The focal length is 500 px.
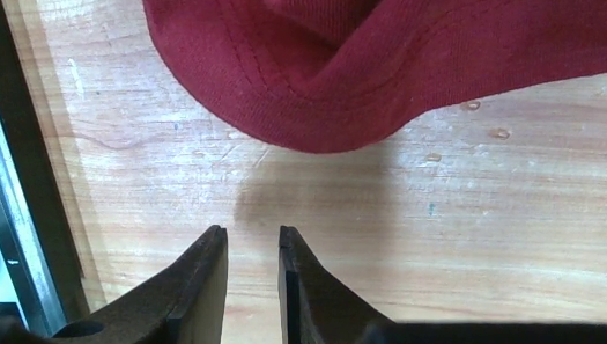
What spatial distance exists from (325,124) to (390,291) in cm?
8.1

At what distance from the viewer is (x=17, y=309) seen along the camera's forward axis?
0.161m

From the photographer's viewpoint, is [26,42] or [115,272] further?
[115,272]

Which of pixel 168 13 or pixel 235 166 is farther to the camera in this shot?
pixel 235 166

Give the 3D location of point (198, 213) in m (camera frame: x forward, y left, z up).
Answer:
(0.159, 0.034, -0.013)

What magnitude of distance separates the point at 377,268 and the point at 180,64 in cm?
8.9

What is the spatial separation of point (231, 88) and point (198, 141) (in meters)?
0.048

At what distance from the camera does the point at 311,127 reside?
104mm

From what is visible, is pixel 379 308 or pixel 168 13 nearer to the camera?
pixel 168 13

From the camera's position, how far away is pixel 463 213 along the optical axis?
15.0cm

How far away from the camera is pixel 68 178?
159mm

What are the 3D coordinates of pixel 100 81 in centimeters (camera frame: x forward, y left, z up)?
(14.5, 6.1, 2.7)

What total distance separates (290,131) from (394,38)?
0.032 meters

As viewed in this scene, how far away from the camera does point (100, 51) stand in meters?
0.142

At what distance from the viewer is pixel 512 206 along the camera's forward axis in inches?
5.81

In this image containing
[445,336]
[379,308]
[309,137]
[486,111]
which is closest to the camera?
[445,336]

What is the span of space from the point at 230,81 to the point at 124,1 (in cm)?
5.4

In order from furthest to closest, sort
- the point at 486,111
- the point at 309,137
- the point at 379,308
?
the point at 379,308, the point at 486,111, the point at 309,137

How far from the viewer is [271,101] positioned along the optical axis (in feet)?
0.327

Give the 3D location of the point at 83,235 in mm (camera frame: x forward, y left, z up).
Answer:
(167, 76, -22)

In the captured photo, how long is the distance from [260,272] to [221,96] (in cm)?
7.5

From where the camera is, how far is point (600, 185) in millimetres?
143

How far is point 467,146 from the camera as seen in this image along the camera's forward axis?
14.2 cm
